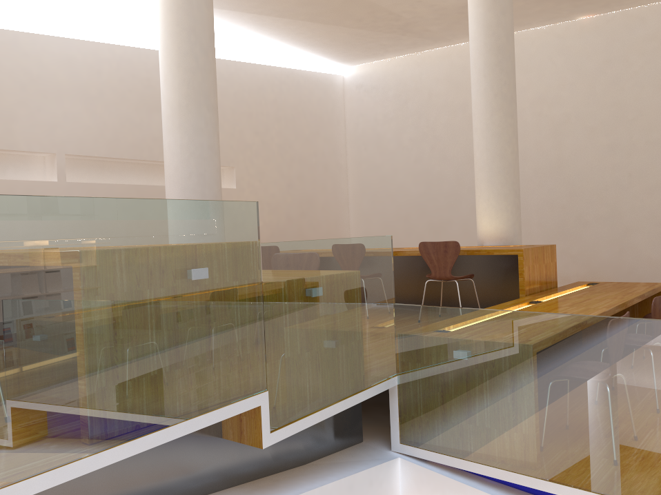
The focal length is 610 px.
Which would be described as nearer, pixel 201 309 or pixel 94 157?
pixel 201 309

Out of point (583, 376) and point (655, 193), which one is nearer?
point (583, 376)

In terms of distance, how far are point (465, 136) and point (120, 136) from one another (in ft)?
13.9

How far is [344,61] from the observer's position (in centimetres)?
866

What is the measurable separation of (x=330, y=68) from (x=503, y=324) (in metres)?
6.88

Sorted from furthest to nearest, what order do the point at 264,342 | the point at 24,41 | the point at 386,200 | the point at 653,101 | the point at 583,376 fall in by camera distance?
the point at 386,200 > the point at 653,101 > the point at 24,41 > the point at 583,376 > the point at 264,342

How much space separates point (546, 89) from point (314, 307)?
18.3ft

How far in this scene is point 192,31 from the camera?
4.56 m

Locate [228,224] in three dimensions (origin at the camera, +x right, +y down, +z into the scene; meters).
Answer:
(-0.39, -0.09, 2.32)

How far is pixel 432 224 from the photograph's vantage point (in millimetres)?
8239

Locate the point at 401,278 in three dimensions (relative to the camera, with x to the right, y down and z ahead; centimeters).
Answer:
(75, 32, 646)

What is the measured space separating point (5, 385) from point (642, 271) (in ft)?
21.6

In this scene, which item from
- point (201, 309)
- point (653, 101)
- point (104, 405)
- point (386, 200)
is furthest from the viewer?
point (386, 200)

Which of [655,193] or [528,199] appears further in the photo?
[528,199]

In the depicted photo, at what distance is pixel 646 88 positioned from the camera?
21.4ft

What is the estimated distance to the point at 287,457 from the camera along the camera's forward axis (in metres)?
2.96

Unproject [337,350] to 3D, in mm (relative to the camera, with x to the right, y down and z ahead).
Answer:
(31, 488, 2898)

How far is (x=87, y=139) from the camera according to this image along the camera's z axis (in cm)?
591

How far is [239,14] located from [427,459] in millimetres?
5200

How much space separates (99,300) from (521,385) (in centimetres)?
194

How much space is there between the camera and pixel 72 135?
5797 millimetres

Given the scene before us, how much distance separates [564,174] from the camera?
7.11 m

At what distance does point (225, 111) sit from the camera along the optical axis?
727 centimetres
